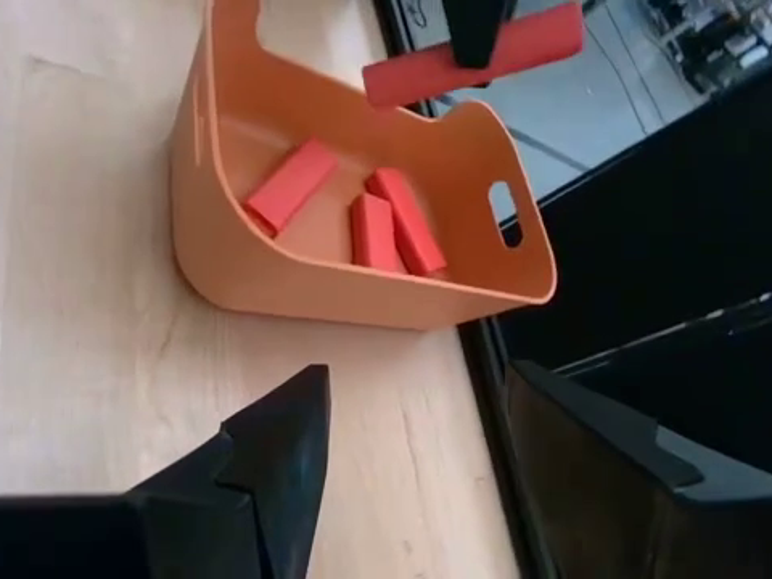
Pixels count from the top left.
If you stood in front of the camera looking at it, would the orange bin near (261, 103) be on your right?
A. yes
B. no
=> A. yes
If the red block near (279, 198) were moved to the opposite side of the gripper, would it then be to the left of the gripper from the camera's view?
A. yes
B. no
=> B. no
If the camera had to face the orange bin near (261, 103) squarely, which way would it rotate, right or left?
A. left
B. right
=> A. left
